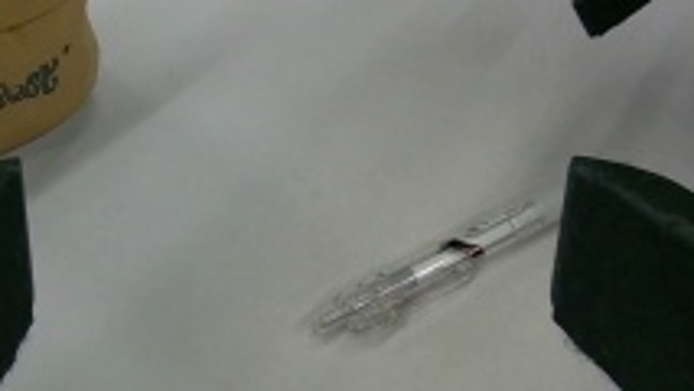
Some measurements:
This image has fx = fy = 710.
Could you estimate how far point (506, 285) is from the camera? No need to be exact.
I'd estimate 0.26 meters.
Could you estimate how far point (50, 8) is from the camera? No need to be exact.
I'd estimate 0.20 meters.
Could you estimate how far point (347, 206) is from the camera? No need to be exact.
I'd estimate 0.26 meters.
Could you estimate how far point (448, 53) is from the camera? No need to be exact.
I'd estimate 0.32 meters.
